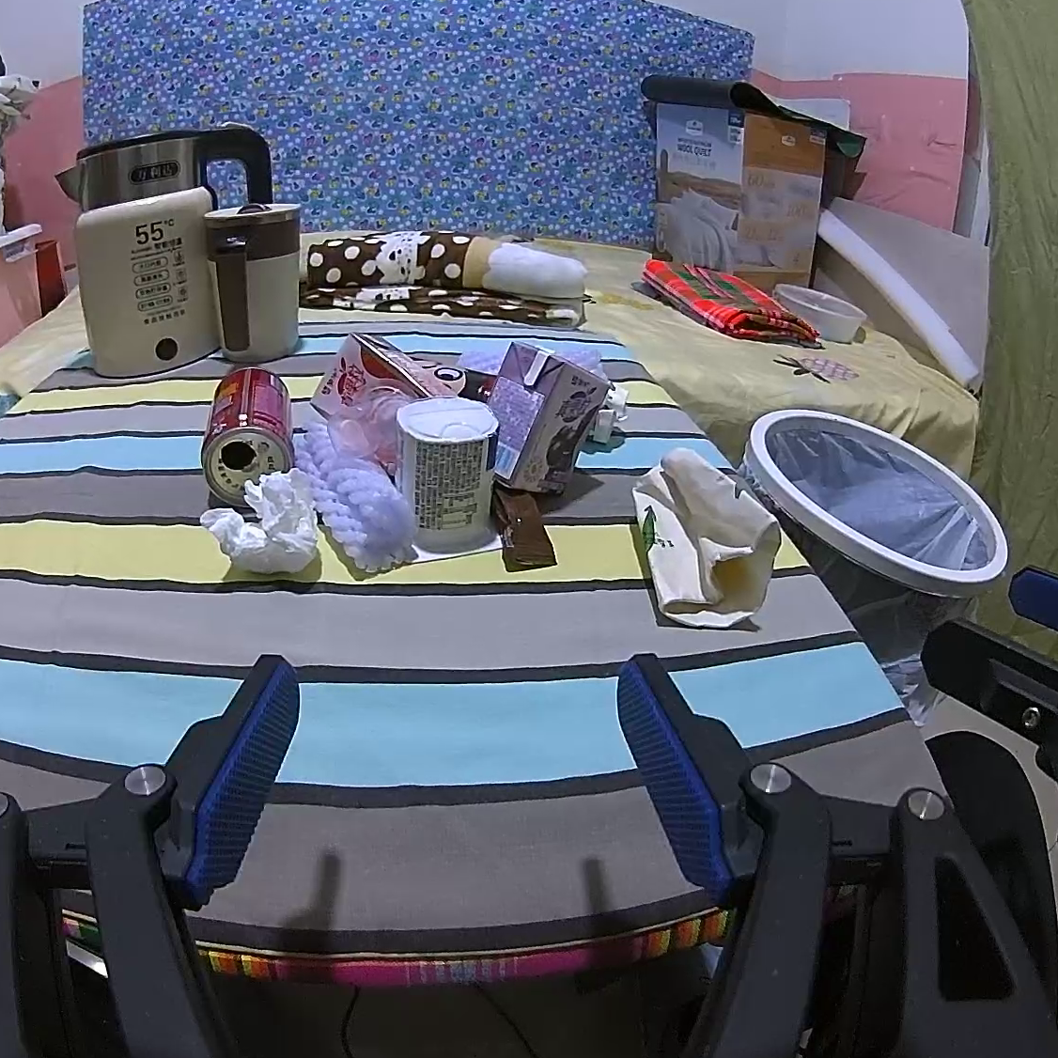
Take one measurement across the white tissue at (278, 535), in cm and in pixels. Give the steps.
Actual size ≈ 4.5 cm
Edge pixels: (245, 487), (302, 569)
Apparent size = sqrt((302 - 245)^2 + (569 - 487)^2) = 100 px
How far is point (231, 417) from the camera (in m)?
0.280
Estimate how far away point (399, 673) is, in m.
0.215
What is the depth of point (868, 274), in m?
1.076
